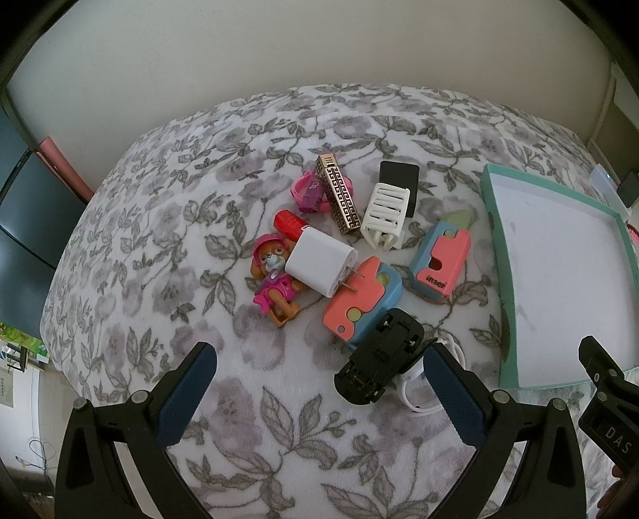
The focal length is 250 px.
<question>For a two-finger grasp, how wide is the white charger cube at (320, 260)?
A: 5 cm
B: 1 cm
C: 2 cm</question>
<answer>A</answer>
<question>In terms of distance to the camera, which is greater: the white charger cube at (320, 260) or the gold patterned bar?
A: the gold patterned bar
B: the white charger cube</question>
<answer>A</answer>
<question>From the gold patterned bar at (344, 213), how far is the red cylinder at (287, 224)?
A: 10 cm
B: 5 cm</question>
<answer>B</answer>
